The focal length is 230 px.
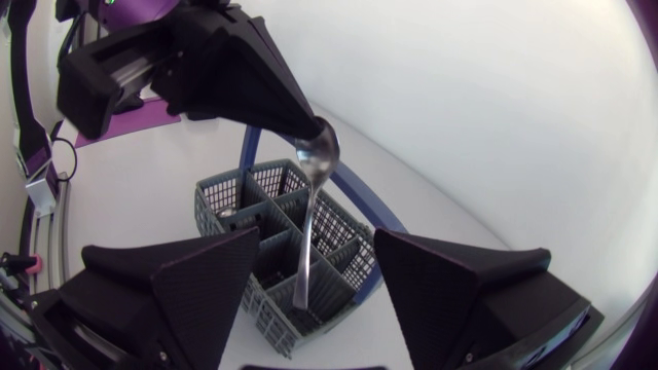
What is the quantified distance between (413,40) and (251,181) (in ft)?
2.09

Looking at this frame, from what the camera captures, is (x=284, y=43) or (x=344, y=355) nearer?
(x=344, y=355)

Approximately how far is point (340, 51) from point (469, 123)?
1.731 feet

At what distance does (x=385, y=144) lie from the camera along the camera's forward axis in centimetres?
77.2

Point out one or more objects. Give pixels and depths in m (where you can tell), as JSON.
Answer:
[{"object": "basket", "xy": [269, 210], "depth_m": 0.277}, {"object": "spoon", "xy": [309, 215]}]

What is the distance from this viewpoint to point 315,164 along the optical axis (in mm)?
133

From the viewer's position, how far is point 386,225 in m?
0.15

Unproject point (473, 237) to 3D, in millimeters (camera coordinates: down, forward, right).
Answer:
(170, 502, 404)

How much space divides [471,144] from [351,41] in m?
0.54

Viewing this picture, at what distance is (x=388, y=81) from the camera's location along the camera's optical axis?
700 mm

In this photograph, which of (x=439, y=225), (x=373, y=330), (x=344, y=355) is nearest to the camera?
(x=344, y=355)

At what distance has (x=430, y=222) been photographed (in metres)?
0.51

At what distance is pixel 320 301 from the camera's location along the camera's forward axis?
0.810 ft

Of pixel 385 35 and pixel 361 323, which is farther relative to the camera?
pixel 385 35

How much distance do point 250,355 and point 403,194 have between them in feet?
1.65

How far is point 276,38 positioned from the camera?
3.391ft

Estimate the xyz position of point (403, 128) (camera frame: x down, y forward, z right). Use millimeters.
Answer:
(-142, 708, 269)

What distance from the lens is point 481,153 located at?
1.780 feet
